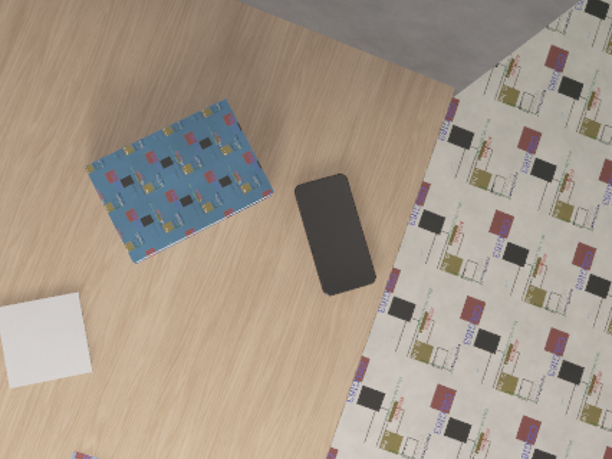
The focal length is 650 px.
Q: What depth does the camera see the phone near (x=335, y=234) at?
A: The distance from the camera to the phone near (x=335, y=234) is 90.0 centimeters.
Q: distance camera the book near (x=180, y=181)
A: The depth of the book near (x=180, y=181) is 85.0 centimeters.
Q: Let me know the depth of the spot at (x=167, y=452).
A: The photo places the spot at (x=167, y=452) at a depth of 84.5 centimeters.
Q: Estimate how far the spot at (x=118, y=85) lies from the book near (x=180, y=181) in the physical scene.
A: Between the book near (x=180, y=181) and the spot at (x=118, y=85), the distance is 16.4 centimeters.
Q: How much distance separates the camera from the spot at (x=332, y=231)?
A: In camera coordinates, the spot at (x=332, y=231) has a depth of 90.0 centimeters.
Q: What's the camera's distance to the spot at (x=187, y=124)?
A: The spot at (x=187, y=124) appears at a camera distance of 85.9 centimeters.
